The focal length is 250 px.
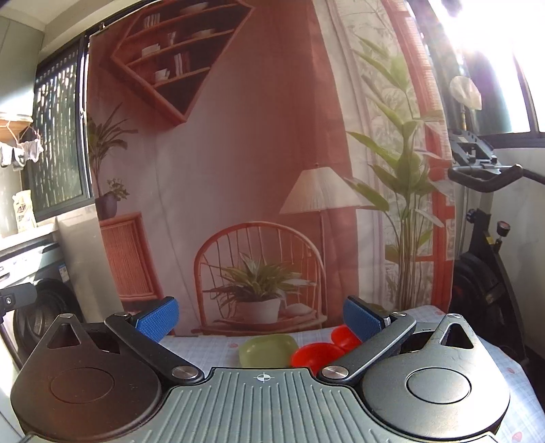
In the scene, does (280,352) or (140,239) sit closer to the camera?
(280,352)

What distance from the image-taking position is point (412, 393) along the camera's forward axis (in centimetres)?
4.5

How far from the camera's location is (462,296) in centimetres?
75.6

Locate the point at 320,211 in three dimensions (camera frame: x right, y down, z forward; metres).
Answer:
(0.168, -0.079, 0.713)

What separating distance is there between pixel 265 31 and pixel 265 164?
43.2 centimetres

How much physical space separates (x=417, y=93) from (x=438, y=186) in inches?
12.09

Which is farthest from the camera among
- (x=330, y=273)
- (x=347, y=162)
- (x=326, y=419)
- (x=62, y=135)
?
(x=62, y=135)

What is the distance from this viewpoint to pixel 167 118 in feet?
2.229

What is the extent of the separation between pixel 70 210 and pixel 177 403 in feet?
5.337

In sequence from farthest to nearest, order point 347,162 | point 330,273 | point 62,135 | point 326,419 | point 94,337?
point 62,135
point 330,273
point 347,162
point 94,337
point 326,419

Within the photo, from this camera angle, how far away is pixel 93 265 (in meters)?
1.298

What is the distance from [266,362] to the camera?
579 mm

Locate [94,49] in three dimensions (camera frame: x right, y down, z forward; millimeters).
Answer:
(-649, -742, 629)

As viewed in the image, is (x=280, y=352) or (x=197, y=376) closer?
(x=197, y=376)

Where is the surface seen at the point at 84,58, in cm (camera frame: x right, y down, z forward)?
(-123.8, -127.2, 113.2)

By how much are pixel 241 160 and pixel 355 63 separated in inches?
18.25

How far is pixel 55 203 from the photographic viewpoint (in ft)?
5.102

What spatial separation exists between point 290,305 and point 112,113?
2.869 feet

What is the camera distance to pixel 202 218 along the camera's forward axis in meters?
0.743

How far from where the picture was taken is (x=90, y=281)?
1325 mm

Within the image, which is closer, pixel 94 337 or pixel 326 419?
pixel 326 419

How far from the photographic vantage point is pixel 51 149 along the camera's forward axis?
144.7 centimetres

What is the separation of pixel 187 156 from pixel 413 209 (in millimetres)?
698
